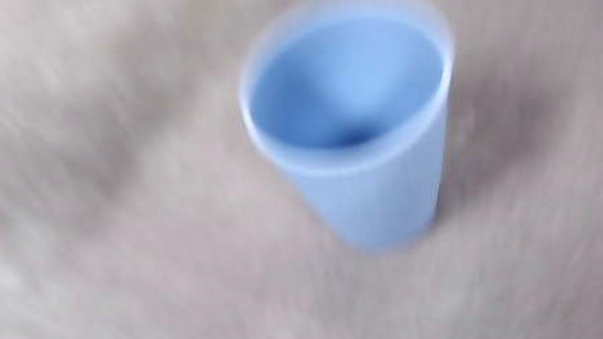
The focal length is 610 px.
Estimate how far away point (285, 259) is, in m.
0.335
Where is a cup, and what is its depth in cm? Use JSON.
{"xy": [347, 77], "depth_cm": 27.8}
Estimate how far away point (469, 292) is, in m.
0.289
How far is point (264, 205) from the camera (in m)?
0.354
